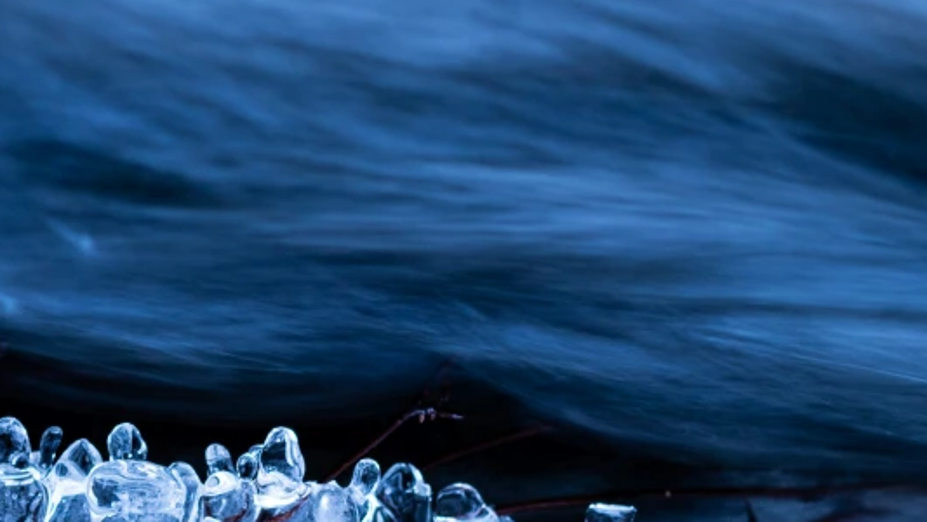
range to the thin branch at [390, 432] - 49.7 centimetres
